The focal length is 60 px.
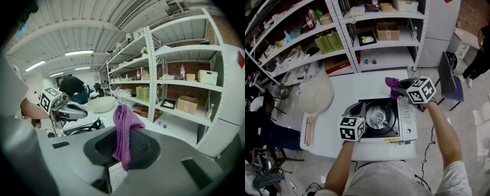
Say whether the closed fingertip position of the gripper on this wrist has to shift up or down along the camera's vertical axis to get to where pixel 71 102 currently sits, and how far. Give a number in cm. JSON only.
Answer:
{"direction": "up", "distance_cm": 3.5}

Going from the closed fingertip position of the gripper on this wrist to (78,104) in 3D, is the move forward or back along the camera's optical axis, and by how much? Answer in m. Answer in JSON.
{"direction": "forward", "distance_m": 0.112}

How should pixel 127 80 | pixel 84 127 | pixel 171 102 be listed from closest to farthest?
pixel 84 127, pixel 171 102, pixel 127 80

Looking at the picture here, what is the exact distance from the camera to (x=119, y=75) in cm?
268.7

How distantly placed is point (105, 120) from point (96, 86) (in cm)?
359.6

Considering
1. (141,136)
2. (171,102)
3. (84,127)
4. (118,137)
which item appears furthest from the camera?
(171,102)

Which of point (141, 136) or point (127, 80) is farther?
point (127, 80)

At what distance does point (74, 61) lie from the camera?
112.80 inches

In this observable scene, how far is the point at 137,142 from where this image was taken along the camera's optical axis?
0.07 m

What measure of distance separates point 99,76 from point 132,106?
18.550 feet

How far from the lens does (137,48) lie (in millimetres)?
1155

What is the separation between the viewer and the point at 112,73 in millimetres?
2226

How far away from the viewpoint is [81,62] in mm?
3333

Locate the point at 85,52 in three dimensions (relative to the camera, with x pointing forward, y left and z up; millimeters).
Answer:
(1840, 1602, 1945)

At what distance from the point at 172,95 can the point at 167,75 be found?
2.089 feet

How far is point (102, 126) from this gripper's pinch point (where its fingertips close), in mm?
172

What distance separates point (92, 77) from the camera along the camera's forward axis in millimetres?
5523

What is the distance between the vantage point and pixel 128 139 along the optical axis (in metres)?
0.08

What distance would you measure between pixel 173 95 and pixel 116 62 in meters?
2.28

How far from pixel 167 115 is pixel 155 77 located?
1041 mm

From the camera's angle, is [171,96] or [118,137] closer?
[118,137]

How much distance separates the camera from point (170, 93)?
114.0 cm

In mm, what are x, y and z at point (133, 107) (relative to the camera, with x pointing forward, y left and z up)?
(1779, -334, -303)

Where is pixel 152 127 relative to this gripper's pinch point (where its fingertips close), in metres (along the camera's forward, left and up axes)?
(0.187, -0.178, -0.119)

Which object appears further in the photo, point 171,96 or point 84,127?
point 171,96

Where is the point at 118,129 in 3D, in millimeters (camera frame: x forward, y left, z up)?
(89, 7, -53)

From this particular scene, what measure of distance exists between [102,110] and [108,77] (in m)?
2.21
